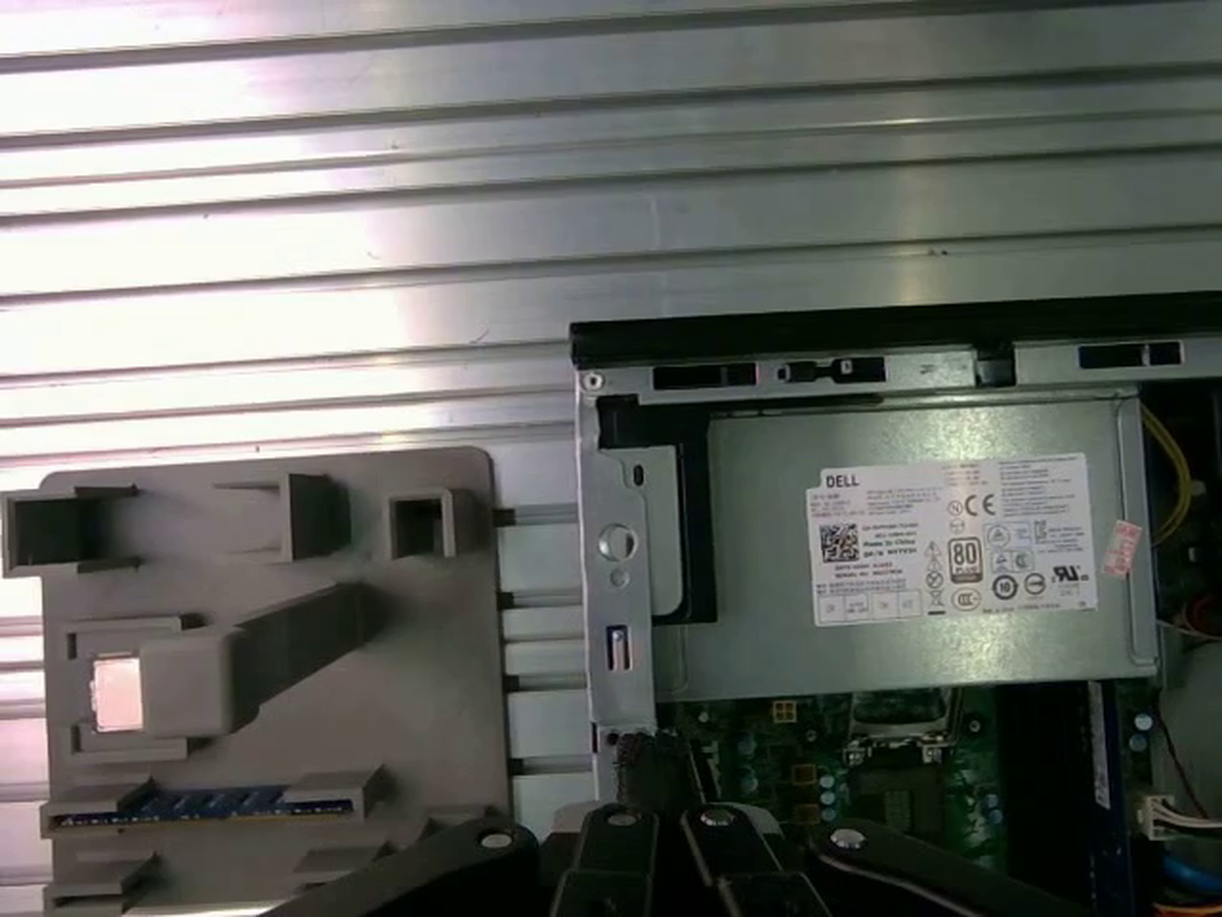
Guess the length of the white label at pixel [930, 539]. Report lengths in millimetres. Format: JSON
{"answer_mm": 77}
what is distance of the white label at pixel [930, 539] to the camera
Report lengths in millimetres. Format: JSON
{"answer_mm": 204}
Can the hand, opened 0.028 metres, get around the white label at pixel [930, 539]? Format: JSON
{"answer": false}
